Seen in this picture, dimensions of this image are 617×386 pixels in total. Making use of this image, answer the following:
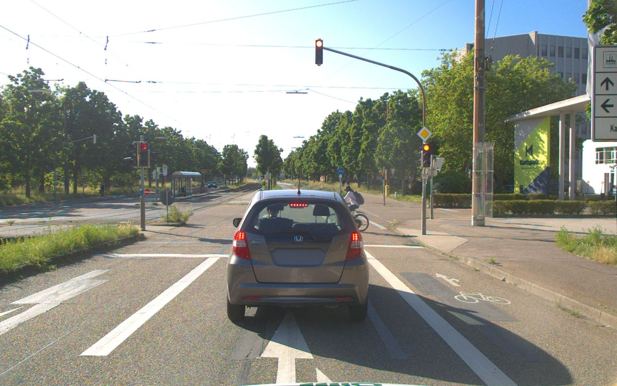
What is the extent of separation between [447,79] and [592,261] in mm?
46883

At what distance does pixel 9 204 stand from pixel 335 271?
5172 centimetres

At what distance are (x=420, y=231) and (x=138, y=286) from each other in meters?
13.9

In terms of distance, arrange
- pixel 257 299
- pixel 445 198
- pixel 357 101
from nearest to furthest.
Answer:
pixel 257 299 < pixel 445 198 < pixel 357 101

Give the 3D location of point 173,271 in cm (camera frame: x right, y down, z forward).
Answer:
(-268, 148, 989)

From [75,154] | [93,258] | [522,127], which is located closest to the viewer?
[93,258]

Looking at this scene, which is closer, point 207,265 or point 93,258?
point 207,265

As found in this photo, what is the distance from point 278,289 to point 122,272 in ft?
16.2

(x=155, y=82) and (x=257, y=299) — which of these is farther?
(x=155, y=82)

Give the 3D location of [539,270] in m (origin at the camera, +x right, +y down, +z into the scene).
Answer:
(4.27, 1.44, 9.82)

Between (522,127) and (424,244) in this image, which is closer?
(424,244)

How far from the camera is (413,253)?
13.2m

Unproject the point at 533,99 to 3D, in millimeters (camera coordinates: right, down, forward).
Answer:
(22447, -8774, 52874)

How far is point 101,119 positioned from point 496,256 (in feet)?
208

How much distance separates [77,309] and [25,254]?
12.9ft

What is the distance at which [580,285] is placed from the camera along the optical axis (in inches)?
326

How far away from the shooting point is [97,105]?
67.9m

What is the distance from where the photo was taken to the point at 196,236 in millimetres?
16813

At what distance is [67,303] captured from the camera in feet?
22.9

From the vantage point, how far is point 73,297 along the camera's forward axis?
7.37m

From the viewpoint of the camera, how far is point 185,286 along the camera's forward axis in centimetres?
828

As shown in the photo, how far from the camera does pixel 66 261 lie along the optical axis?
10.7 metres

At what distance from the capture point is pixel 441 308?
693cm
